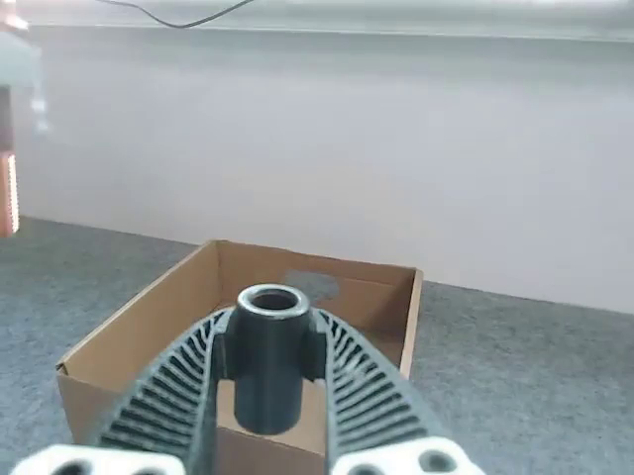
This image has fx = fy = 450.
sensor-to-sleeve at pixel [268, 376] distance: 0.114 m
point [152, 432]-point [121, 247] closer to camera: point [152, 432]
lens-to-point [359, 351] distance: 0.105 m
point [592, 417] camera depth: 0.316 m
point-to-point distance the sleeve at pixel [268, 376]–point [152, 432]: 0.038 m
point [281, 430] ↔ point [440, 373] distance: 0.255 m
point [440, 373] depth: 0.351 m
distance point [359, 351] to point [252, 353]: 0.027 m
